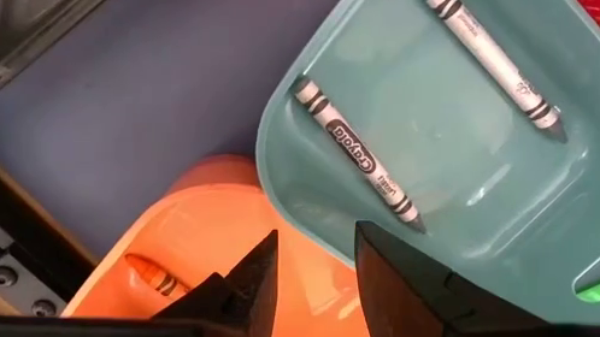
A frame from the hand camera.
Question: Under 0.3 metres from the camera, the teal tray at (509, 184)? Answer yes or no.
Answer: yes

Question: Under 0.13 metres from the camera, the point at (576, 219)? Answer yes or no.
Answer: no

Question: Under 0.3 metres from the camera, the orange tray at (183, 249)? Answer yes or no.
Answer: yes

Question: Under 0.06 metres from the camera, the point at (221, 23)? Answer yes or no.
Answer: no

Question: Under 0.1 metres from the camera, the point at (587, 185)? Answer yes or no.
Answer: no

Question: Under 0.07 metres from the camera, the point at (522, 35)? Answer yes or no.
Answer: no

